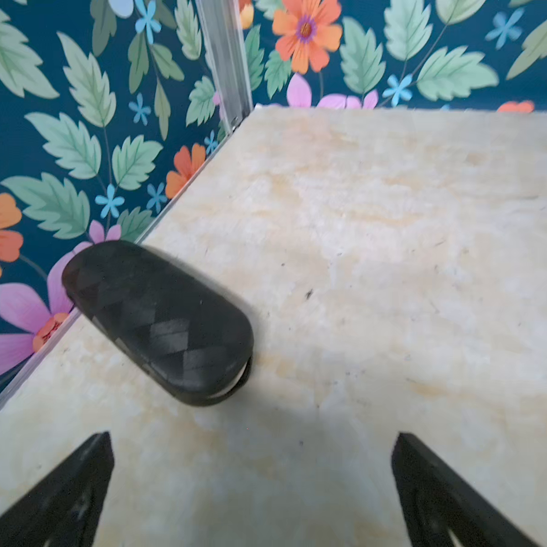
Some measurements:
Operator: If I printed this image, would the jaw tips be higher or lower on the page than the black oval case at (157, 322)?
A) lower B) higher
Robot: A)
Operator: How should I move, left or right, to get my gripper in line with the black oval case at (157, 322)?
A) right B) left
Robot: B)
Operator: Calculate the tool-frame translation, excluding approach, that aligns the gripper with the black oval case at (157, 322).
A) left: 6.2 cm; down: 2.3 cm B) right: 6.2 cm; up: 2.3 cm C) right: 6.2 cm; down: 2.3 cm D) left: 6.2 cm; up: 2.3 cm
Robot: A)
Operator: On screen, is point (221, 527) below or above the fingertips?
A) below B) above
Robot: A)
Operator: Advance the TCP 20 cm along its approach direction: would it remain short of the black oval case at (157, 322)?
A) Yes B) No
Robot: B)
